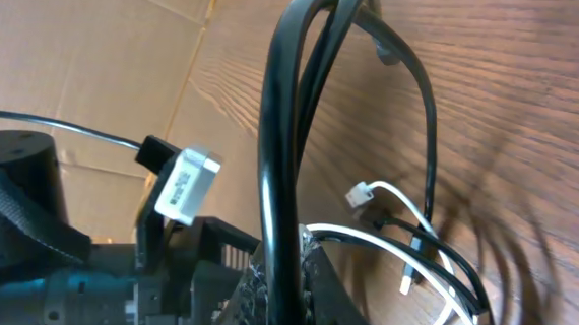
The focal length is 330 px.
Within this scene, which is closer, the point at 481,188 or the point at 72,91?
the point at 481,188

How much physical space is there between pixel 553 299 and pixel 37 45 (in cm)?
78.2

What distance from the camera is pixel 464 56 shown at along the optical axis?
208mm

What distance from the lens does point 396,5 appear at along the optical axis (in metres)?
0.265

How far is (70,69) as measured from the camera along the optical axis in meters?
0.628

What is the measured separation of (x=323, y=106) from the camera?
31.3cm

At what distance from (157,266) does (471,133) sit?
0.654 feet

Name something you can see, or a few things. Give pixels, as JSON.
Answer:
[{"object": "black cable", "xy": [276, 127]}]

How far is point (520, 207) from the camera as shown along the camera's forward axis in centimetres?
16.6

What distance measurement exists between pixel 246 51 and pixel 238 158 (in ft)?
0.574

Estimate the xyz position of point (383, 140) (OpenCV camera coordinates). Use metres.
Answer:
(0.069, -0.016, 0.246)

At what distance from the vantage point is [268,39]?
1.448 ft

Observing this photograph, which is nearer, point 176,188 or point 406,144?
point 176,188

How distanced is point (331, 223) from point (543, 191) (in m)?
0.145

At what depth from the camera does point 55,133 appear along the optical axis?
2.170 feet

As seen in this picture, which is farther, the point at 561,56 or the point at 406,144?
the point at 406,144

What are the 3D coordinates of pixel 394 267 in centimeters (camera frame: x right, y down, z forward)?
(6.8, 6.8, 21.5)

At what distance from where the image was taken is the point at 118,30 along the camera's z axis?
0.640 metres
